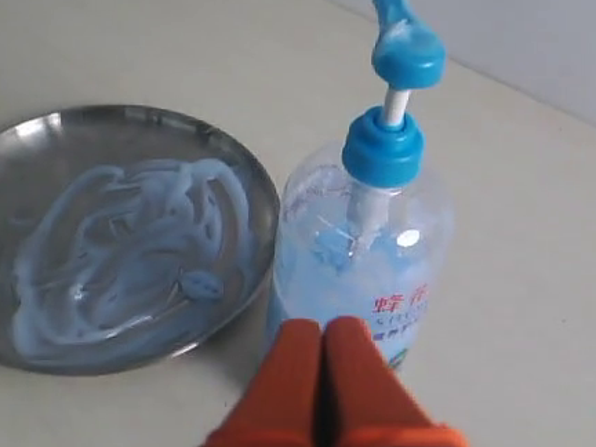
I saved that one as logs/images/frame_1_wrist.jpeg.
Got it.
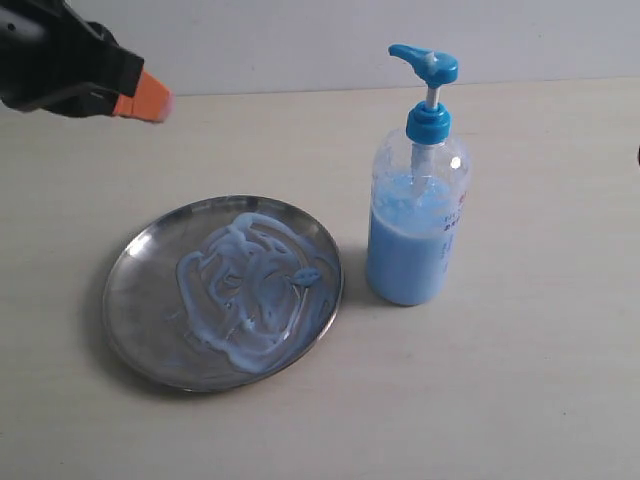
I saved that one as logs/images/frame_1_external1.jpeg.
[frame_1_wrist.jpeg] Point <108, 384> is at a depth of 44 centimeters.
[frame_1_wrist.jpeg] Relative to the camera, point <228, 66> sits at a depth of 68 centimeters.
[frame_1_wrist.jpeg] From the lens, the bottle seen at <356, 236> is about 32 centimeters away.
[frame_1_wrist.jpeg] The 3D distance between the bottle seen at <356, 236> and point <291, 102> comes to 36 centimeters.
